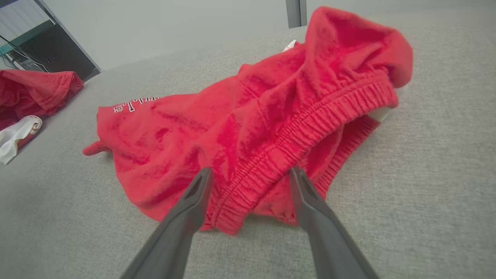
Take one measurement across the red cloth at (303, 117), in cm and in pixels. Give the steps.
Actual span ≈ 22.8 cm
Edge pixels: (128, 196), (412, 68)
Span in pixels = √((412 - 128)² + (196 - 68)²) = 312 px
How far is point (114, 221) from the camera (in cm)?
17.5
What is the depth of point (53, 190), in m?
0.230
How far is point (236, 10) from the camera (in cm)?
60.9
